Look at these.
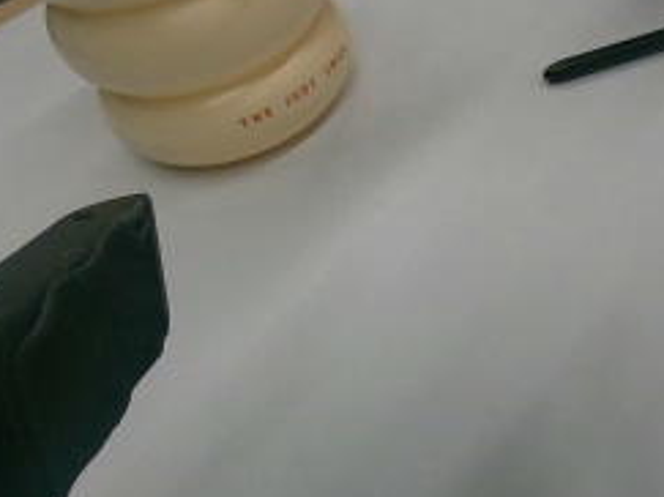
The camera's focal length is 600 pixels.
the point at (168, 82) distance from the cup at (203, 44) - 1.8 cm.
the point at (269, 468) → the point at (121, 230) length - 8.3 cm.
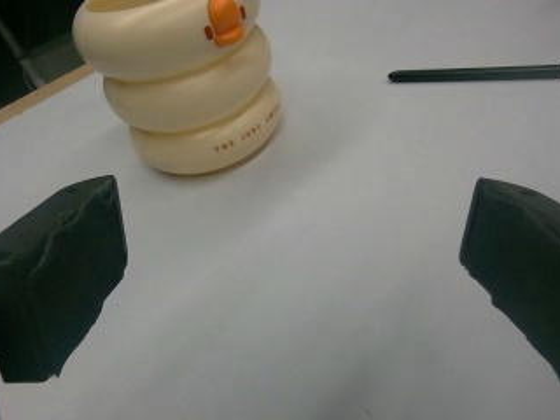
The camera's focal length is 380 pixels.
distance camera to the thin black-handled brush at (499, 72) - 24.6 cm.
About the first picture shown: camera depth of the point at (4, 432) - 6.8 cm.
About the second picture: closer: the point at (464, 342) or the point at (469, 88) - The point at (464, 342).
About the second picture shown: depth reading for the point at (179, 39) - 17.4 cm.
